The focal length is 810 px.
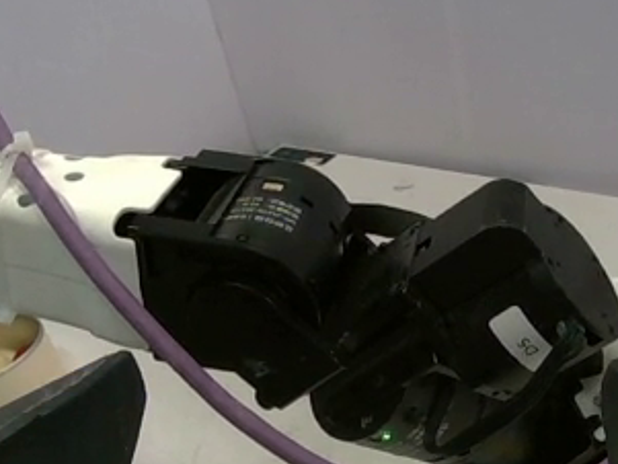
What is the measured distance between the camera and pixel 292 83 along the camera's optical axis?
3.762 feet

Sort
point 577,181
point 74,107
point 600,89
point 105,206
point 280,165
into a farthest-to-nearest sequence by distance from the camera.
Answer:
1. point 74,107
2. point 577,181
3. point 600,89
4. point 280,165
5. point 105,206

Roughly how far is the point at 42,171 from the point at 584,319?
207 mm

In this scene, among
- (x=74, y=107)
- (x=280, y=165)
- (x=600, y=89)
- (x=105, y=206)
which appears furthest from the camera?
(x=74, y=107)

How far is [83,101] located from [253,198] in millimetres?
799

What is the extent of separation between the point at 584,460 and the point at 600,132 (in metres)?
0.594

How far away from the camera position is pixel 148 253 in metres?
0.288

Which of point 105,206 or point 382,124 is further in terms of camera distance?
point 382,124

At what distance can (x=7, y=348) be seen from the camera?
2.753 feet

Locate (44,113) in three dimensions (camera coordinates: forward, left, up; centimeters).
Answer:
(101.1, 31.3, 13.9)

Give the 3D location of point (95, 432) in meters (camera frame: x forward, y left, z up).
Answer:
(0.131, 0.034, -0.032)

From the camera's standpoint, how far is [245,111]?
124.2 centimetres

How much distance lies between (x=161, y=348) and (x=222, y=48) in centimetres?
96.9

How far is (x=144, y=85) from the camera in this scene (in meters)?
1.103

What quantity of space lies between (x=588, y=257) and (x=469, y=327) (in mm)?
55

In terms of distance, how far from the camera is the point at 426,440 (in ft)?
1.015

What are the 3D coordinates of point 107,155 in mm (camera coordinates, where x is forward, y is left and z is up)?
(1082, 256, 98)

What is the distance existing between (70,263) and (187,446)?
0.432 metres

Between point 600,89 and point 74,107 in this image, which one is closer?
point 600,89

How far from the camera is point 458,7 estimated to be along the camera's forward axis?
910mm

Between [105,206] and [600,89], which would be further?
[600,89]

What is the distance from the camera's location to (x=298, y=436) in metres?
0.671

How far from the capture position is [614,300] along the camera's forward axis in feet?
0.938
